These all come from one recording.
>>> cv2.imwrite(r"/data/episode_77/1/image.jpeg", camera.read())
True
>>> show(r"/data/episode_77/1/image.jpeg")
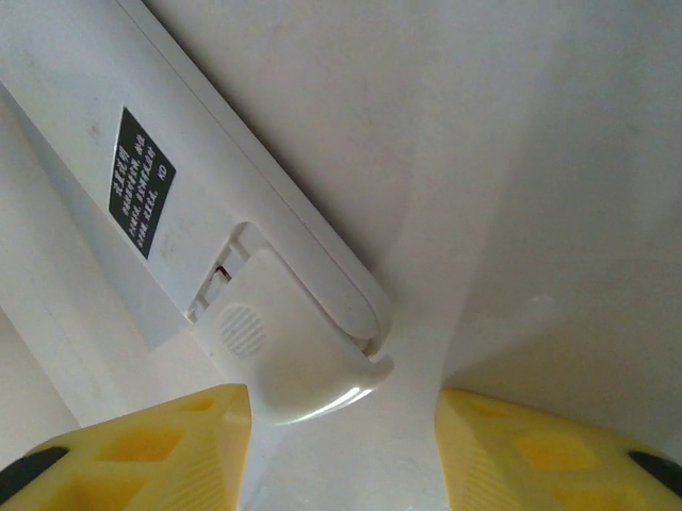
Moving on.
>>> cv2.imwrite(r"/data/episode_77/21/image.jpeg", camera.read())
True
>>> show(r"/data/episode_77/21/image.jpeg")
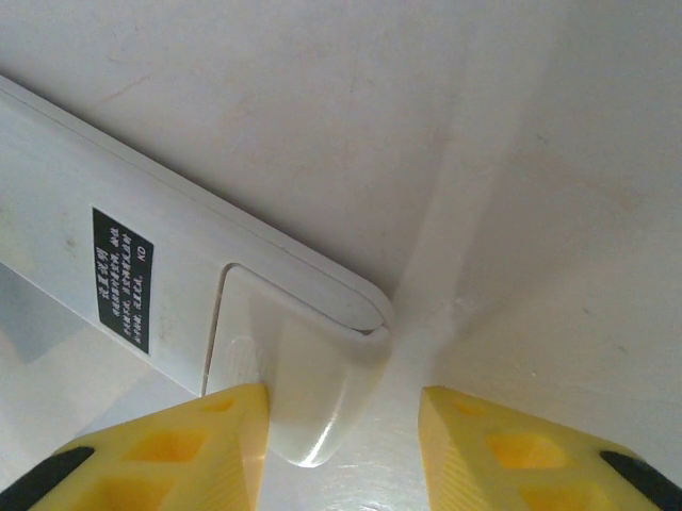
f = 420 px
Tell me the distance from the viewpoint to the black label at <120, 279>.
9.6 cm, roughly.
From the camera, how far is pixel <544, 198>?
Looks like 6.7 cm.
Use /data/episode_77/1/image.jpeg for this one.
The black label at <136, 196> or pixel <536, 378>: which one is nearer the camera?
Pixel <536, 378> is closer.
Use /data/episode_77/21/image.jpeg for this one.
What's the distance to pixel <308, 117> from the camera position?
It's about 7.8 cm away.
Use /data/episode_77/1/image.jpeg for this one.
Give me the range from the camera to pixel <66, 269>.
Depth: 22.5 cm.
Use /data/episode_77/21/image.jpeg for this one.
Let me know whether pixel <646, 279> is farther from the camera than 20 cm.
no
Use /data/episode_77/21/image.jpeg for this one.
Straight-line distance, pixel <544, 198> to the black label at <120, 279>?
Roughly 8.9 cm.
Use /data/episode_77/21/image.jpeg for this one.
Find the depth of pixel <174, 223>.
Pixel <174, 223> sits about 8.4 cm away.
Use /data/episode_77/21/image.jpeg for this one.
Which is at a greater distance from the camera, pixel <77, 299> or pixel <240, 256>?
Pixel <77, 299> is farther.
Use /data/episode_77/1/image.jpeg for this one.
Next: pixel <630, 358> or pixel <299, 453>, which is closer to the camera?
Pixel <630, 358> is nearer the lens.
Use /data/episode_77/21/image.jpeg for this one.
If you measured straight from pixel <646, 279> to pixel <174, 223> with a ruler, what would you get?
Somewhere around 8.4 cm.
